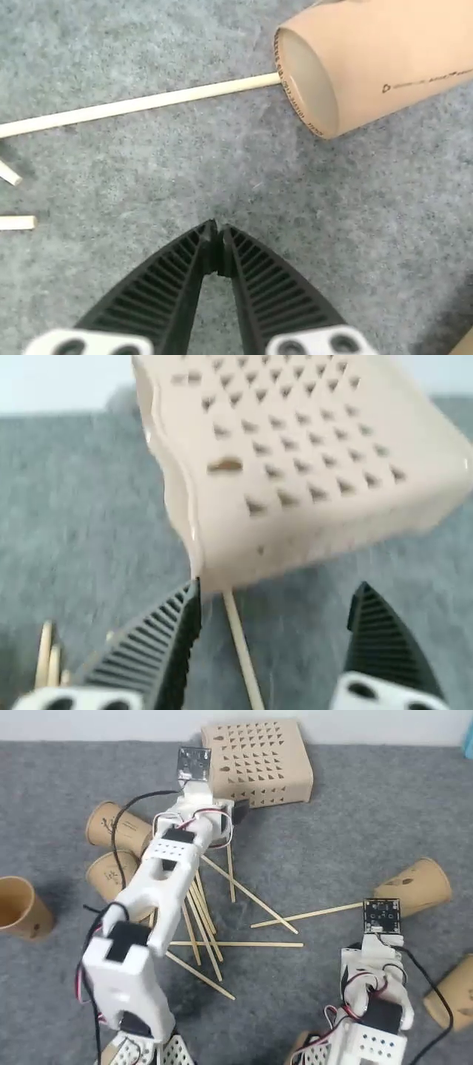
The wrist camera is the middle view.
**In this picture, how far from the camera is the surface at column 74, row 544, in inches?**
approx. 8.2 in

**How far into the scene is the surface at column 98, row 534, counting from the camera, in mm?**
approx. 212 mm

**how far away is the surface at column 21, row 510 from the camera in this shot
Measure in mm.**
approx. 219 mm

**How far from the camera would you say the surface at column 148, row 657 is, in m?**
approx. 0.086 m

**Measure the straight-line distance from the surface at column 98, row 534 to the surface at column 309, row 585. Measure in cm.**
approx. 13.5 cm

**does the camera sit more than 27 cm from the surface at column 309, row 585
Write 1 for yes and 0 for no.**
0

